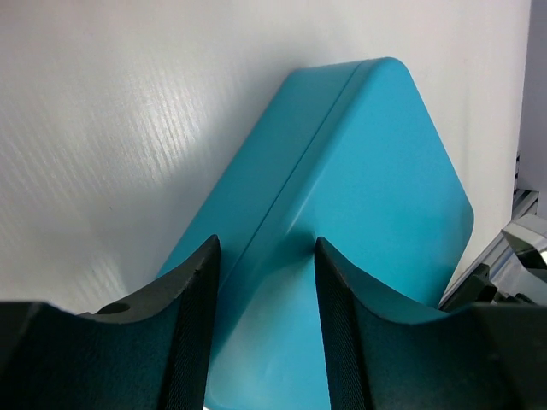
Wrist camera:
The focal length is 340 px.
remaining fingertip advance to the teal box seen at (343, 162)?
A. 2.8 cm
B. 1.8 cm
Answer:
A. 2.8 cm
For the teal box, what's the left/right correction for the gripper?
A. 3.4 cm to the left
B. 3.4 cm to the right
Answer:
B. 3.4 cm to the right
